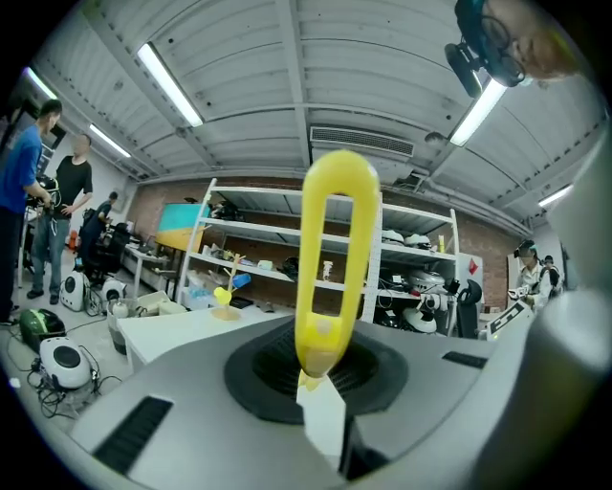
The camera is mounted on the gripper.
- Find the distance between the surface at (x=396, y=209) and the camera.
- About 1.33 meters
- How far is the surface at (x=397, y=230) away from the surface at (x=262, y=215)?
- About 1.98 meters
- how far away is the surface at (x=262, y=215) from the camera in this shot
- About 2.13 meters
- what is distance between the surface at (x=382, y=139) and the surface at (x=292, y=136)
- About 1.24 meters
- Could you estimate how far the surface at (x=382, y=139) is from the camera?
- About 1.38 meters
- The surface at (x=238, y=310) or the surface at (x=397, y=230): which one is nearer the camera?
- The surface at (x=238, y=310)
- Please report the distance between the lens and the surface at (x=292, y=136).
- About 1.83 meters
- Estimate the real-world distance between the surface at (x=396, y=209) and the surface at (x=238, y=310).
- About 1.84 meters
